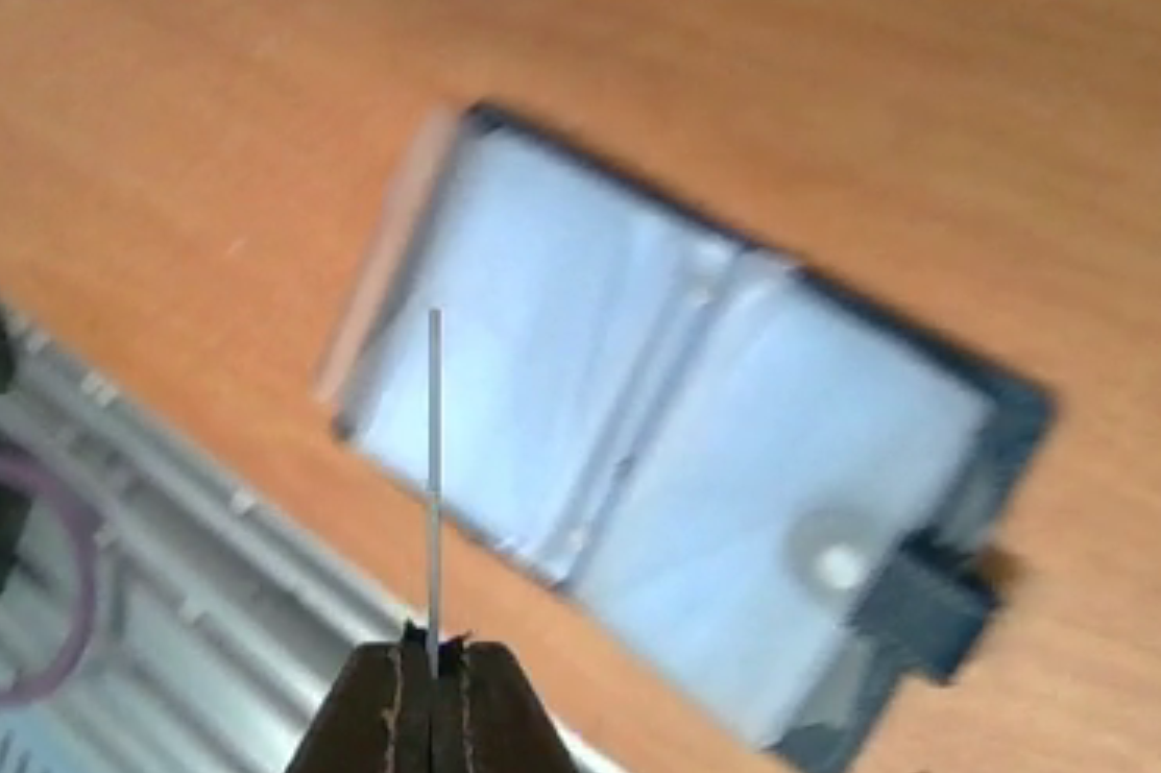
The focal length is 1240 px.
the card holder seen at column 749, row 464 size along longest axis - 18 centimeters
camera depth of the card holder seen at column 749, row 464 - 28 centimeters
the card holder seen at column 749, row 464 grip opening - 10 centimeters
